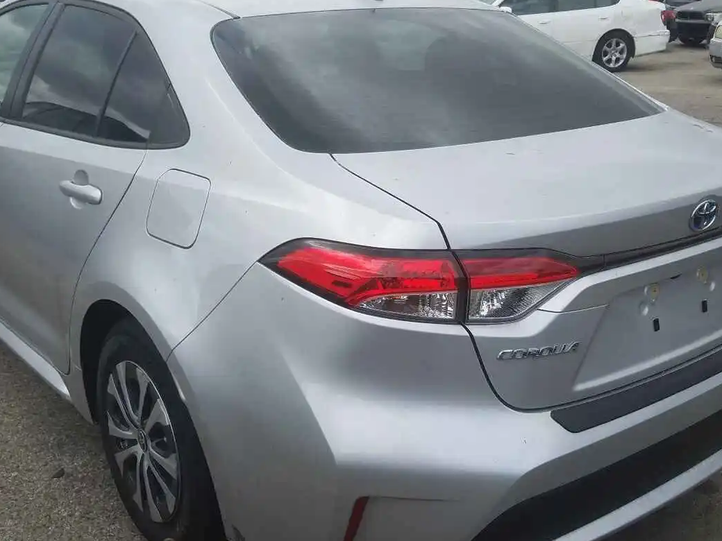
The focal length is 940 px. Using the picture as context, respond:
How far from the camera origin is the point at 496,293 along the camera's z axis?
6.71 feet

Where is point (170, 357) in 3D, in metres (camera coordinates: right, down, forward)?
(-0.49, 0.22, 2.41)

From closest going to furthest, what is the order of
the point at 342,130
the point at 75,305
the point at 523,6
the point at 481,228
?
the point at 481,228 → the point at 342,130 → the point at 75,305 → the point at 523,6

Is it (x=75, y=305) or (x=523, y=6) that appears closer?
(x=75, y=305)

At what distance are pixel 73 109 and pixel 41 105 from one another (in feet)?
0.85

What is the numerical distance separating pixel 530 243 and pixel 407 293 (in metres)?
0.29

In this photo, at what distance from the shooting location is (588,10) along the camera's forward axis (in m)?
15.0

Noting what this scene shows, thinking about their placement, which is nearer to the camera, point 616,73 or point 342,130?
point 342,130

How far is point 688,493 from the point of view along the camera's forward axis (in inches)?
98.6

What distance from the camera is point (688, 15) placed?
1951cm

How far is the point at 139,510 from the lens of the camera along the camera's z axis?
2.86 metres

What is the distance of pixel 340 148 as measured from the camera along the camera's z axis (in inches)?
93.7

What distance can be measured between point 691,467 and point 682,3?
69.0 ft

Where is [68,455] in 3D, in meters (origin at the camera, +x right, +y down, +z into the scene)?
(-1.08, 0.68, 3.45)

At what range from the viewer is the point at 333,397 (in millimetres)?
2068

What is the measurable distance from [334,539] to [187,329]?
2.07ft

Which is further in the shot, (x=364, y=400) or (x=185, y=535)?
(x=185, y=535)

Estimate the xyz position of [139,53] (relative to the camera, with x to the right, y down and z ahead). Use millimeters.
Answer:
(-684, -669, 2892)

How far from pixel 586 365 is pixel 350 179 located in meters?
0.70

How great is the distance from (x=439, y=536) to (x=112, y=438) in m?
1.26

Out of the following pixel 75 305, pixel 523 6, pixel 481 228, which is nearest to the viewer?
pixel 481 228

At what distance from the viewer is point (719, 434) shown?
8.37 ft

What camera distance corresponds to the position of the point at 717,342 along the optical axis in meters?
2.51
